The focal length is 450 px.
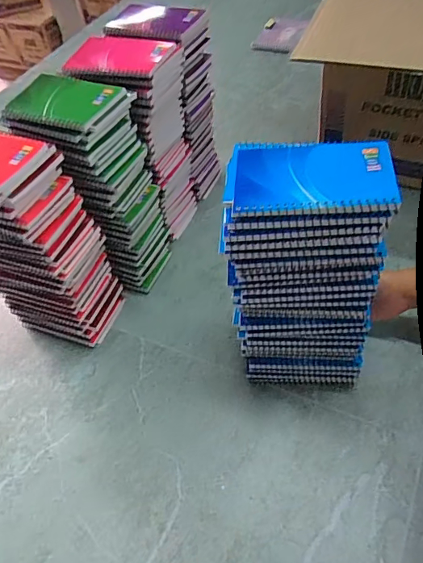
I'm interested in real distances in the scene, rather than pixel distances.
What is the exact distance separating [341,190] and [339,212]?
0.80 inches

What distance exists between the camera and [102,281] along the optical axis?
0.638 metres

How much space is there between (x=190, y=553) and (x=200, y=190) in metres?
0.589

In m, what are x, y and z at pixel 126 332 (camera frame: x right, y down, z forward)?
(-0.123, 0.074, 0.654)

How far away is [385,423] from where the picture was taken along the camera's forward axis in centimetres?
53.4

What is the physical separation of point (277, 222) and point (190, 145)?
0.412 metres

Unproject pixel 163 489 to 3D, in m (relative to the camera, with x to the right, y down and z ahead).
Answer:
(-0.054, 0.235, 0.511)

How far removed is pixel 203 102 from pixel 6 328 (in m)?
0.474

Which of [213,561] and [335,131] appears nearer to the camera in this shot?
[213,561]

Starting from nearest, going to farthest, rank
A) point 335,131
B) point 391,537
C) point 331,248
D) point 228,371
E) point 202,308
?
point 331,248, point 391,537, point 228,371, point 202,308, point 335,131

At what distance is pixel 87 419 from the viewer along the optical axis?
0.580 m

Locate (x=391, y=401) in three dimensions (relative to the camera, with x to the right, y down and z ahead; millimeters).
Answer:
(220, 147, 552)

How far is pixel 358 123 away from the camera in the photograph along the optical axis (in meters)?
0.739

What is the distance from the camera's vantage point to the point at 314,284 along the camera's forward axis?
43.7 cm

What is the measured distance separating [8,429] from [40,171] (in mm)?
335

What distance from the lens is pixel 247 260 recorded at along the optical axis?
1.337 feet

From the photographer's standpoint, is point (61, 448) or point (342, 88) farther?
point (342, 88)

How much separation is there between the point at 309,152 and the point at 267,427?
0.322m

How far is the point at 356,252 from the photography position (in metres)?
0.391

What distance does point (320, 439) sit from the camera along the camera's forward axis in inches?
20.81

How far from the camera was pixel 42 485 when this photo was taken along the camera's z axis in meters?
0.530

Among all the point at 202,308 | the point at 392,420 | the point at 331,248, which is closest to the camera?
the point at 331,248
